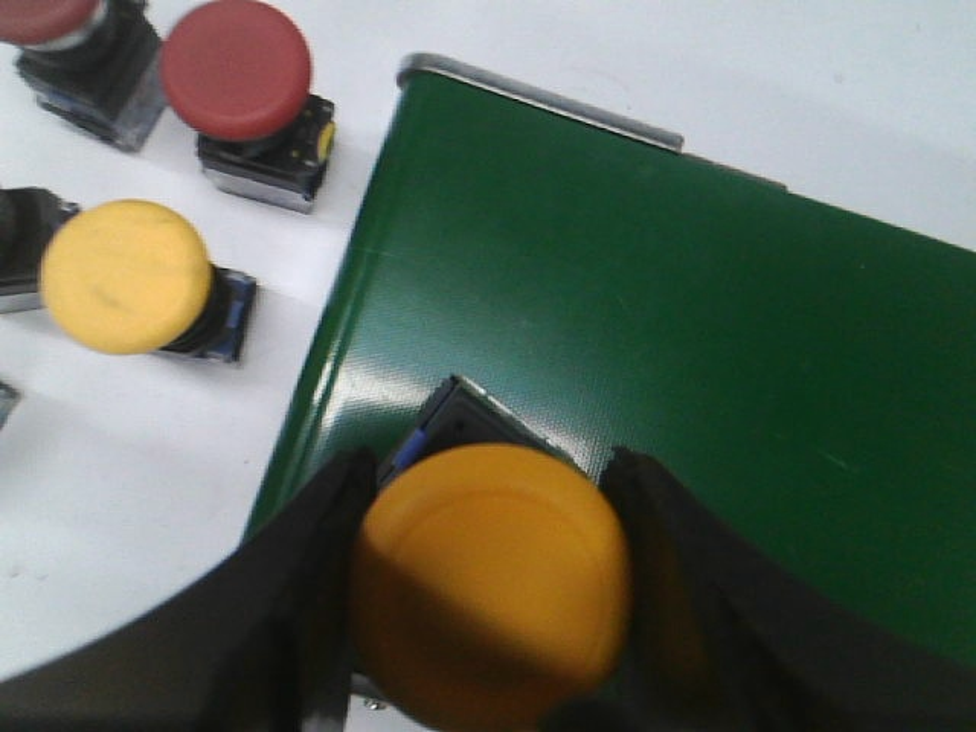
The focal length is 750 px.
* **object width the round yellow mushroom-cap button at (x=127, y=273):** 4 cm
